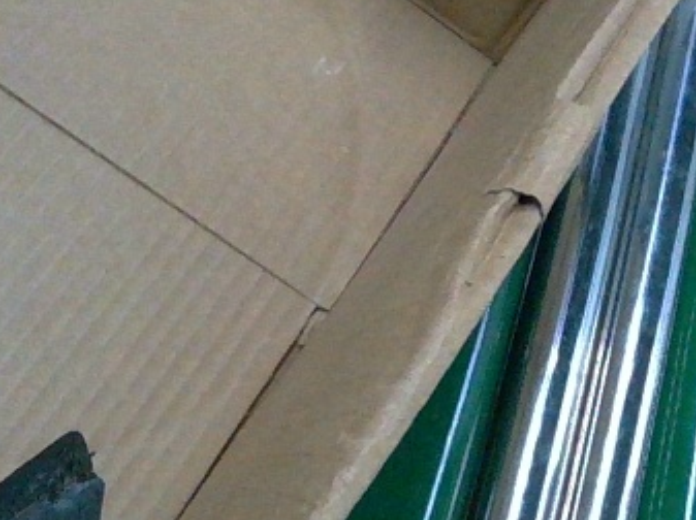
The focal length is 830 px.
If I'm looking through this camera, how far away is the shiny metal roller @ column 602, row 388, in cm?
36.7
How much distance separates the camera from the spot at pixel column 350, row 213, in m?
0.345
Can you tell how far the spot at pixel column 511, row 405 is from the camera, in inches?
14.1
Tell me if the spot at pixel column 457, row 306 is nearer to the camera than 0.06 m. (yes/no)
No
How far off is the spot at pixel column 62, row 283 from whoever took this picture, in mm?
307
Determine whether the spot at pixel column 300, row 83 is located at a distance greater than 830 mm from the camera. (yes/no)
No
